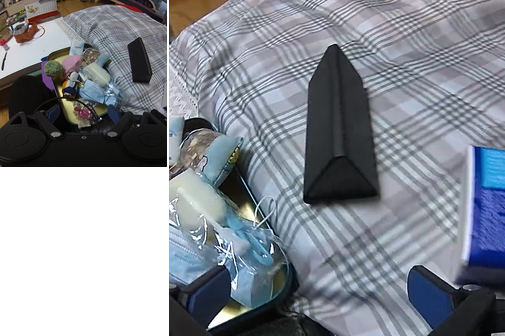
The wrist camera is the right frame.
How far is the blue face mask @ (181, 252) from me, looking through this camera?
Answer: ~275 millimeters.
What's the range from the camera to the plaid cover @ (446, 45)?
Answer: ~472 millimeters.
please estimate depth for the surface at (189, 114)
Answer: ~523 millimeters.
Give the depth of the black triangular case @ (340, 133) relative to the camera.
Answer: ~267 millimeters.
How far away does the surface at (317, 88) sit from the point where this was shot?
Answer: ~350 millimeters.
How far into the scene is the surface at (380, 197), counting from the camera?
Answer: ~290 millimeters.
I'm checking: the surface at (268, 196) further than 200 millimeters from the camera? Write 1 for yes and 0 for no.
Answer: 1
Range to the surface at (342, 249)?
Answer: ~272 millimeters.
